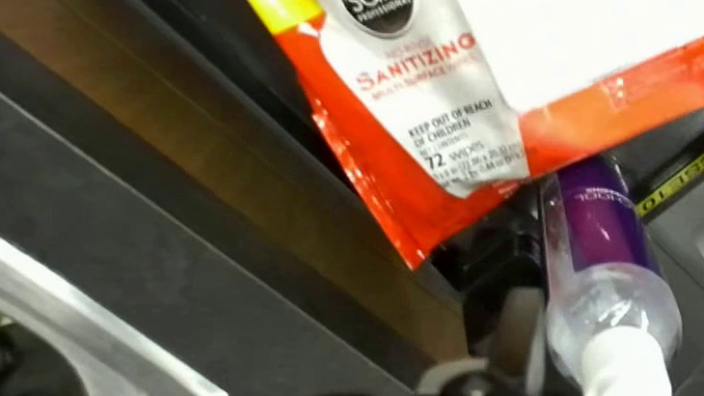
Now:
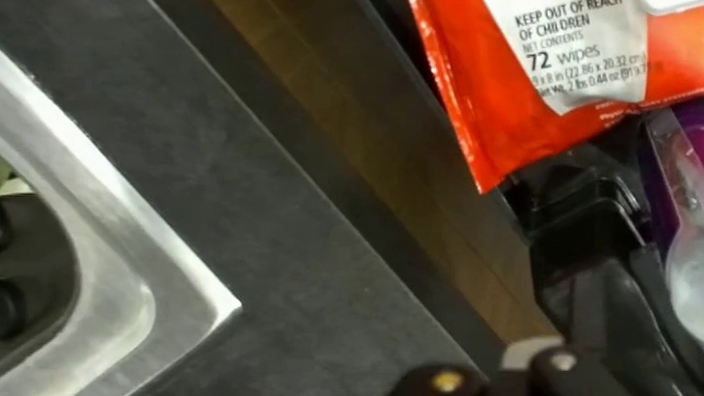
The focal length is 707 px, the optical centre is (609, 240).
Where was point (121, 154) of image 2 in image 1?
[103, 293]
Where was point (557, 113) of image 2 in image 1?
[461, 197]
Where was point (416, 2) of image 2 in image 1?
[324, 128]
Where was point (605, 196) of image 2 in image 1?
[521, 250]
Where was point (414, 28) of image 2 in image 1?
[328, 148]
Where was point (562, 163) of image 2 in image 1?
[482, 227]
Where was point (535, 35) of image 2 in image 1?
[428, 141]
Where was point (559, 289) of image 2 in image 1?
[488, 341]
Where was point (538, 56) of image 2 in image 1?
[434, 158]
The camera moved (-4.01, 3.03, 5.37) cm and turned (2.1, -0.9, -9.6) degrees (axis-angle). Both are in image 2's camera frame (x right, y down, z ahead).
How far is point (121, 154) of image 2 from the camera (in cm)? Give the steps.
Same point in image 1: (103, 293)
Lens distortion: small
With the camera's turn undone = (103, 293) rotated by (-2.1, 0.9, 9.6) degrees = (115, 235)
Disparity in y = 235 − 154 = 81 px
Pixels from centre = 235 − 240 = -5 px
Depth = (focal length × move down − pixels from centre × move ahead) / disparity = (707 × 3.03 − (-5) × 5.37) / 81 = (2142.21 − (-26.85)) / 81 = 2169.06 / 81 = 26.8 cm
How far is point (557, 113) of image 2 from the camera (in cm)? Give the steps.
Same point in image 1: (461, 197)
Lens distortion: small
With the camera's turn undone = (461, 197) rotated by (-2.1, 0.9, 9.6) degrees = (480, 200)
Disparity in y = 200 − 113 = 87 px
Pixels from centre = 200 − 240 = -40 px
Depth = (focal length × move down − pixels from centre × move ahead) / disparity = (707 × 3.03 − (-40) × 5.37) / 87 = (2142.21 − (-214.8)) / 87 = 2357.01 / 87 = 27.1 cm
